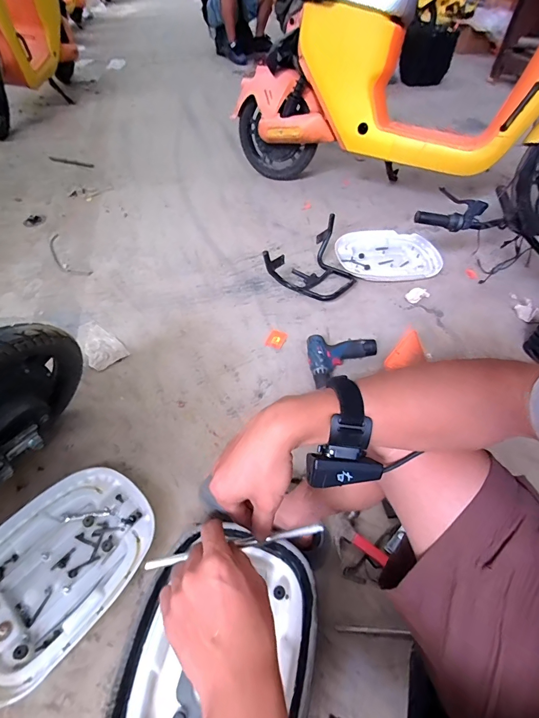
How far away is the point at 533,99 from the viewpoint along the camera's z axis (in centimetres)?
112.6

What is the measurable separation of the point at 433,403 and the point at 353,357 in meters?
0.667

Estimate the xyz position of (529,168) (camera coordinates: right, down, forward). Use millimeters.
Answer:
(914, -670, 1256)

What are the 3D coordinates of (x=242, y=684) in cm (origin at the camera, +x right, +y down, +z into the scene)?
(-1.8, 21.0, 23.0)

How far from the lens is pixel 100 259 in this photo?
128.6cm

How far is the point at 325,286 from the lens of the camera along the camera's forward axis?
3.943 ft

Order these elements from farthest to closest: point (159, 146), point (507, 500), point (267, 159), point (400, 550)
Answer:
point (159, 146), point (267, 159), point (400, 550), point (507, 500)

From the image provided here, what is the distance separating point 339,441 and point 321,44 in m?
1.449

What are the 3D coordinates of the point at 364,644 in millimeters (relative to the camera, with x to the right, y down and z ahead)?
(161, 482, 603)

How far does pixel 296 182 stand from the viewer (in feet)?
5.477

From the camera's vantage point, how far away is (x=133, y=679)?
51.1 cm

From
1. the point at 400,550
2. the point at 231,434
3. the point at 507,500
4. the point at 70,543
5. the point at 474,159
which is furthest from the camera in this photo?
the point at 474,159

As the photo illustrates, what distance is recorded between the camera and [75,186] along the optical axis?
1.631 m

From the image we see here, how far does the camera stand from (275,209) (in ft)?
4.924

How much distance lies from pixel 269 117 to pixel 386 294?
0.919 metres

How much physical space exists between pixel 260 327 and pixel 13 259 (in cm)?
94.1

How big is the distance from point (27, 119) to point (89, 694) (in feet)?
9.228

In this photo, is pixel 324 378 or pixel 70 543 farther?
pixel 324 378

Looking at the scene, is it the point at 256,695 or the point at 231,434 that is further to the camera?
the point at 231,434

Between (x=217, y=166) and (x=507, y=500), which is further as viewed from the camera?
(x=217, y=166)

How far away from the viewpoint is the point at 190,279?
1203 millimetres

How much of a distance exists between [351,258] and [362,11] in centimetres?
76.7

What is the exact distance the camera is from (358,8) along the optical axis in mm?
1141
